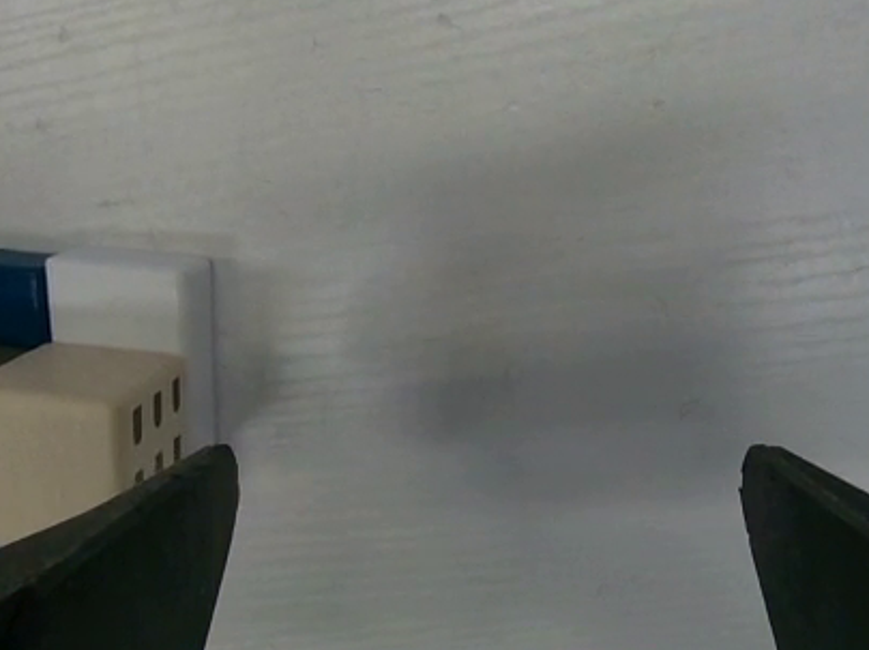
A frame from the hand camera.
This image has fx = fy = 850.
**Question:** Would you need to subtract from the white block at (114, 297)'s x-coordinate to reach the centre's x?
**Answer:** no

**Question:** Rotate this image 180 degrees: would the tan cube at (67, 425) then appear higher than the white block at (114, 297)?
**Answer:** yes

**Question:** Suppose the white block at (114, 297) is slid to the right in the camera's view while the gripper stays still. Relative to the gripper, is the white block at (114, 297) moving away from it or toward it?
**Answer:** toward it

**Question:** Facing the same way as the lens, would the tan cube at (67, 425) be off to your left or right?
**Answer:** left

